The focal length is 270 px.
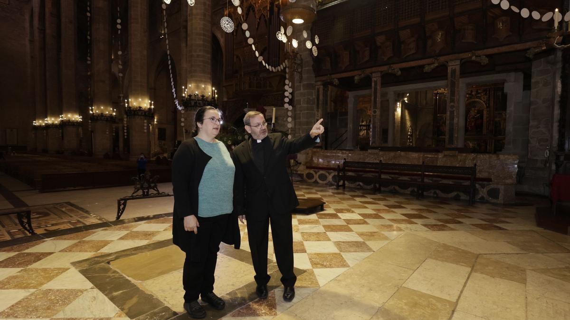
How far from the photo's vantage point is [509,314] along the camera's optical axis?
204 cm

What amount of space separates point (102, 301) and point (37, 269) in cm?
120

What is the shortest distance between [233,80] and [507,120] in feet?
45.1

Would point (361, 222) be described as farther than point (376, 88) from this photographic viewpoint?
No

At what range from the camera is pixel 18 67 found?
26.1 metres

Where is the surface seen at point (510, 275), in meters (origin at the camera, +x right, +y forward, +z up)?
(2.29, 2.70, -1.18)

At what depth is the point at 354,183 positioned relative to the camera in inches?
346

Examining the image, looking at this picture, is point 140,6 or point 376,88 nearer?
point 376,88

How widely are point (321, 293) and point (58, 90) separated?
3151 cm

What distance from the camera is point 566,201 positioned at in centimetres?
474

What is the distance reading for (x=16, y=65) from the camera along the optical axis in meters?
26.0

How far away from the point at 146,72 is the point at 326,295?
17.7 meters

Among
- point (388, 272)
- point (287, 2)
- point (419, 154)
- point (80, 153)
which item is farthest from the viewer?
point (80, 153)

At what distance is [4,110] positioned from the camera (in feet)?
82.8

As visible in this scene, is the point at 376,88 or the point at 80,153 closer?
the point at 376,88

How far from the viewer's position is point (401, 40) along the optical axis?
8852 mm

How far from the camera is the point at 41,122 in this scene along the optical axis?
24984 mm

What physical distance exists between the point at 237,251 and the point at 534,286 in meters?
3.05

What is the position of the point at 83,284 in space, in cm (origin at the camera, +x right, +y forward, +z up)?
(-184, 243, -114)

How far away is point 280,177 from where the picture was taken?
7.32ft

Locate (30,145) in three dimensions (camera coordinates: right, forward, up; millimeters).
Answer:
(-25890, 26969, 1496)

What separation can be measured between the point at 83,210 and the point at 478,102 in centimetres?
1672

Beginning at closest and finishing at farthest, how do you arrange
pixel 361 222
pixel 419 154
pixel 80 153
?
pixel 361 222, pixel 419 154, pixel 80 153
